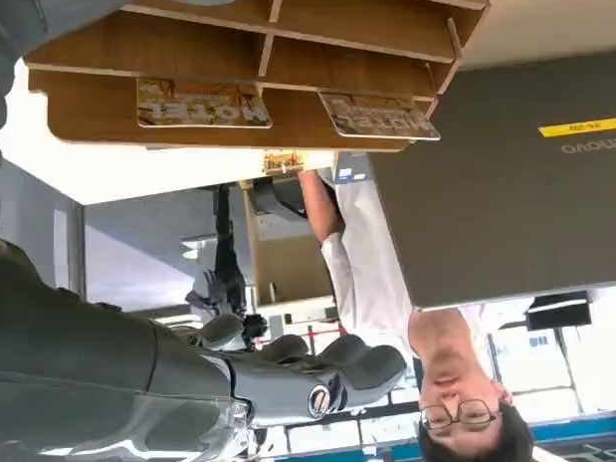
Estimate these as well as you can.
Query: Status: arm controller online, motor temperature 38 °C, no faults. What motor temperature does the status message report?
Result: The status message reports a motor temperature of 38 °C.
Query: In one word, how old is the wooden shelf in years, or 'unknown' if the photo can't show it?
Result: Unknown
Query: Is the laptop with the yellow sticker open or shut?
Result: The laptop is open, with its lid raised.
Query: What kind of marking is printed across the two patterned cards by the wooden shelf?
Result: They have large, pale capital letters printed across them.
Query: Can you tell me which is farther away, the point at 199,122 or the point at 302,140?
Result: point at 302,140
